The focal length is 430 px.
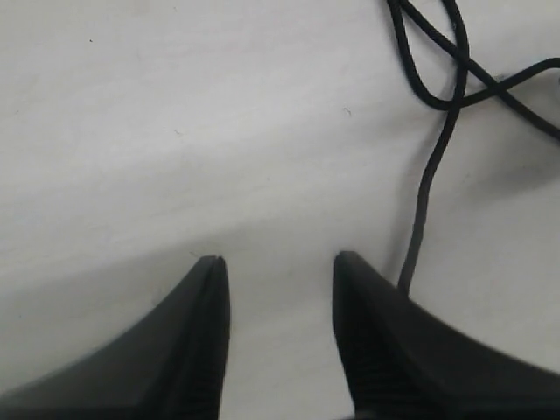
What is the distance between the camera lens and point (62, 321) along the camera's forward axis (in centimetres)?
26.5

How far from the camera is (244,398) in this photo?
0.286 meters

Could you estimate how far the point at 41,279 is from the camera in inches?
10.30

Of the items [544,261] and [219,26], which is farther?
[544,261]

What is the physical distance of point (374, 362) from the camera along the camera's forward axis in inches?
3.16

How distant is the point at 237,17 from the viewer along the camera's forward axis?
0.277 meters

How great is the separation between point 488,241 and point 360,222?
0.319ft

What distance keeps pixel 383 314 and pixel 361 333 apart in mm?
11

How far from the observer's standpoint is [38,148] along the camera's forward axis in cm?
25.9

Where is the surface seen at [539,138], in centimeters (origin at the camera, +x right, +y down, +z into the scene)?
(19.0, -3.8, 31.7)

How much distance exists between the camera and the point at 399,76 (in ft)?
0.975

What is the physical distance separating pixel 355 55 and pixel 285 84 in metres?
0.052

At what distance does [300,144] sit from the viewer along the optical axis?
0.942 ft

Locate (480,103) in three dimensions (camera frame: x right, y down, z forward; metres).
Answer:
(0.144, -0.062, 0.309)

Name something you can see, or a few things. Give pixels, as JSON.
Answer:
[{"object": "strand", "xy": [426, 187]}]

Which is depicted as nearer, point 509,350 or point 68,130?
point 68,130

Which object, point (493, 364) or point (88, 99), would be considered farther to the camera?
point (88, 99)

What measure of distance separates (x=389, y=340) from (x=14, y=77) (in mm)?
268
